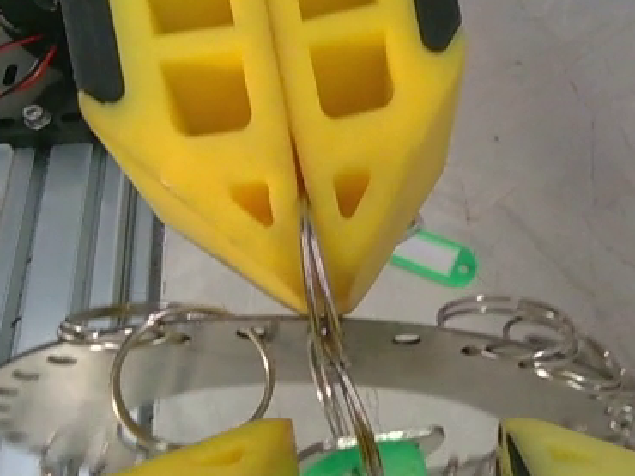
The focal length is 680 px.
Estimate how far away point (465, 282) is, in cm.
31.8
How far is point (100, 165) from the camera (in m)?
0.351
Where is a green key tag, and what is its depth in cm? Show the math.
Position in the image: (429, 256)
Opposite edges: (428, 279), (444, 239)
Size in pixels = sqrt((444 - 428)^2 + (279 - 239)^2) = 43 px
Real size ≈ 2.2 cm
Distance from the camera = focal length * real size / size in pixels = 680 * 2.2 / 43 = 34.8 cm
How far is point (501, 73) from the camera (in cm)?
39.5
